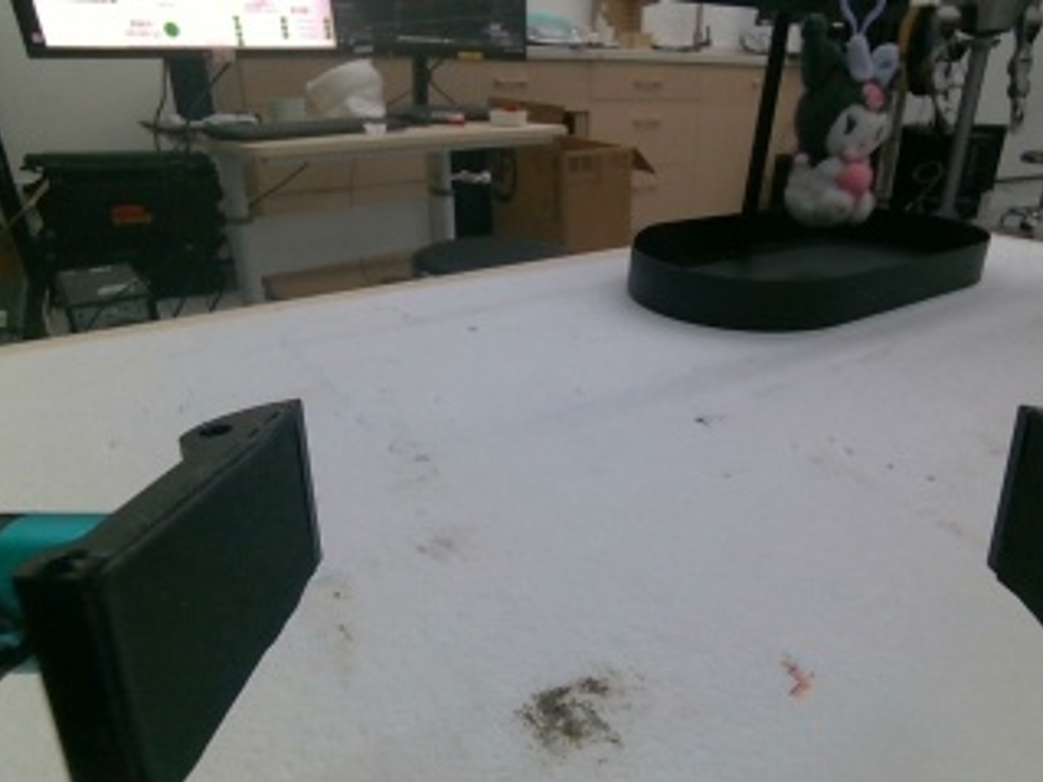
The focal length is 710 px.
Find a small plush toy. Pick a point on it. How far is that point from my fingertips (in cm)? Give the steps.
Where the fingertips would meet: pixel (642, 439), depth ≈ 11.4 cm
Small plush toy: pixel (848, 73), depth ≈ 48.1 cm
Forward = object depth - fingertip depth = 48.1 - 11.4 = 36.7 cm
Right of the fingertips ≈ 17.2 cm
Down from the fingertips ≈ -22.5 cm
Straight-line distance = sqrt(forward^2 + right^2 + down^2) = sqrt(36.7^2 + 17.2^2 + (-22.5)^2) = 46.4 cm
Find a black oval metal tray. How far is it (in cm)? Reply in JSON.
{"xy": [734, 296], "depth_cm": 39.4}
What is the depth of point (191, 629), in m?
0.064
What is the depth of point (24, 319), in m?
1.287
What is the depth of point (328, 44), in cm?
164.3
